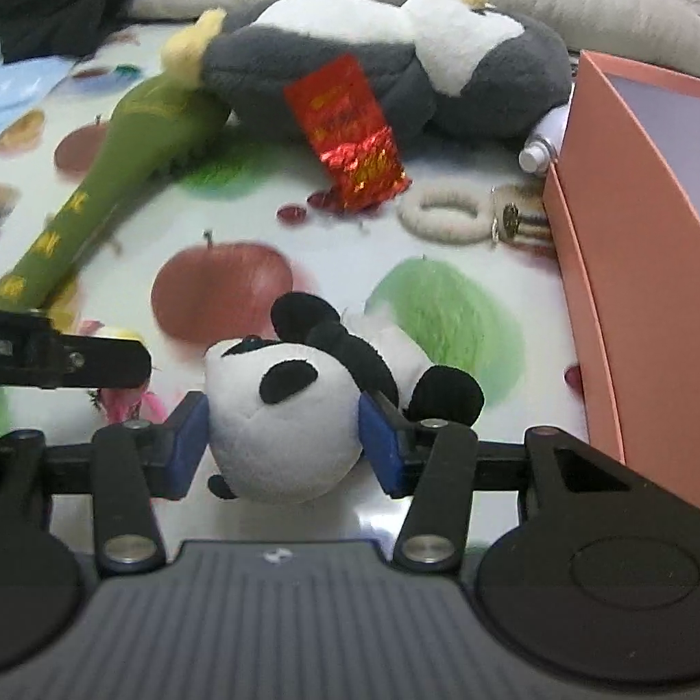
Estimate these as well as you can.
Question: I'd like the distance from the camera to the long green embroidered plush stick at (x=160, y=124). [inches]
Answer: 14.1 in

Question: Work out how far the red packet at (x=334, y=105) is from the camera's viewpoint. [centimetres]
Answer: 33.1 cm

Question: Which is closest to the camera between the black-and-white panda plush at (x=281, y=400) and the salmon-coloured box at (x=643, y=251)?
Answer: the black-and-white panda plush

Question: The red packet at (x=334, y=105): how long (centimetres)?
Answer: 10.1 cm

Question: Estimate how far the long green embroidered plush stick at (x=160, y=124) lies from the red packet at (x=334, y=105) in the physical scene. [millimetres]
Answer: 129 mm

